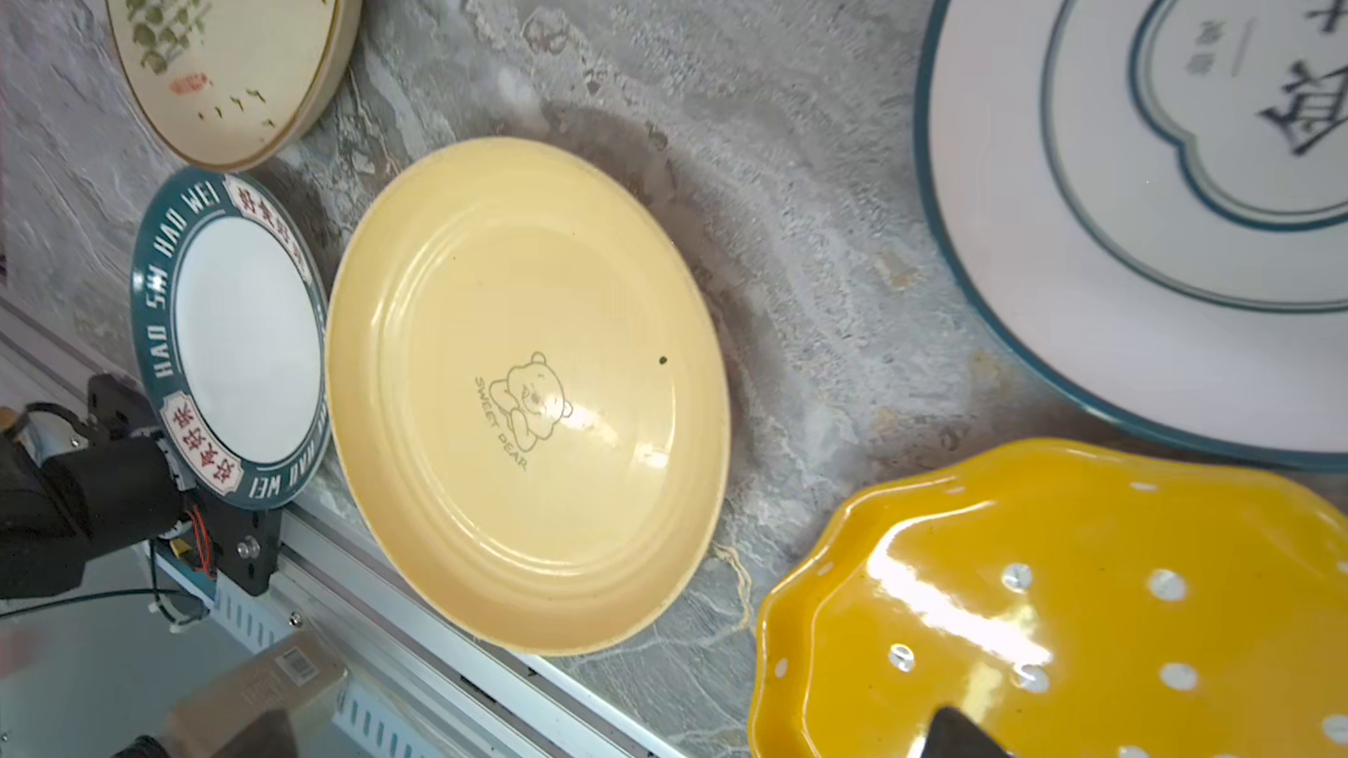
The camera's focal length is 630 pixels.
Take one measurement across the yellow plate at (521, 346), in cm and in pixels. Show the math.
True span ≈ 19.9 cm
Opposite edges: (464, 143), (591, 649)
Span in the image = √((591 − 464)² + (649 − 143)²) = 522 px
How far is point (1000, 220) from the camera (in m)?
0.183
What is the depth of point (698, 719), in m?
0.275
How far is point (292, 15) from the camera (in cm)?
30.5
